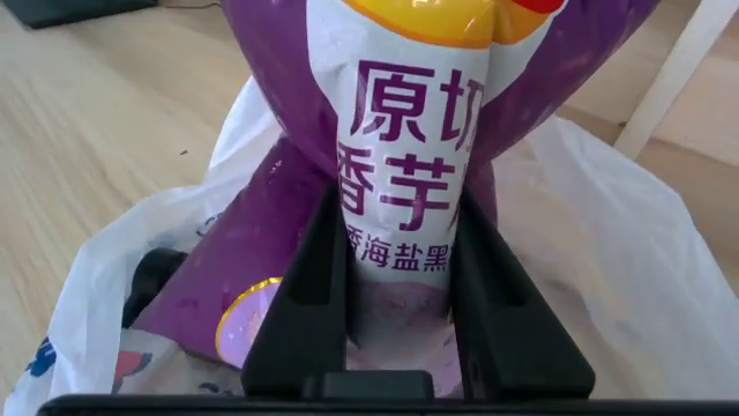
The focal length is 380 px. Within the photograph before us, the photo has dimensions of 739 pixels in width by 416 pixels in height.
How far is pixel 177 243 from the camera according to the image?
8.18 inches

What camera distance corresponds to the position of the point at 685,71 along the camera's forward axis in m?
0.24

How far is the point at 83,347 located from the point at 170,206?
88 millimetres

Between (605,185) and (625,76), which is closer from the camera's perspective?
(605,185)

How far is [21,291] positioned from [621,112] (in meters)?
0.47

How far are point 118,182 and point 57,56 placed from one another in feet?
0.91

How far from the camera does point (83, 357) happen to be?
14.4 cm

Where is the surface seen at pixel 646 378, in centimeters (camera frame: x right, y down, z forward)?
(12.8, 7.9, 17.3)

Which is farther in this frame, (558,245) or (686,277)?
(558,245)

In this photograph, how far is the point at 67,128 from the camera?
339 millimetres

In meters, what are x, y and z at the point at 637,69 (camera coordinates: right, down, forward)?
(0.234, -0.119, 0.327)

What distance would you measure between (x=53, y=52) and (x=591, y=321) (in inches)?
23.79

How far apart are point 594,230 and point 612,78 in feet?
0.77

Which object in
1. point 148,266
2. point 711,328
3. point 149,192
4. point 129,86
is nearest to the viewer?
point 711,328

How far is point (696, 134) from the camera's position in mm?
332

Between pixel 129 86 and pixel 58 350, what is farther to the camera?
pixel 129 86

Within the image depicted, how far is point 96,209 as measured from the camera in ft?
0.88

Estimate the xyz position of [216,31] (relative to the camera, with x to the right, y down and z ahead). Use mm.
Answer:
(-218, -250, 537)

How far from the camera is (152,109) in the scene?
0.37m

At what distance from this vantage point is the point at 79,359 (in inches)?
5.64

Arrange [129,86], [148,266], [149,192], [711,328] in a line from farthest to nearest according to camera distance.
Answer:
1. [129,86]
2. [149,192]
3. [148,266]
4. [711,328]

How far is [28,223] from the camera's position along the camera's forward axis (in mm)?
256

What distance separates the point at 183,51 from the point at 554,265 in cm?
48.9
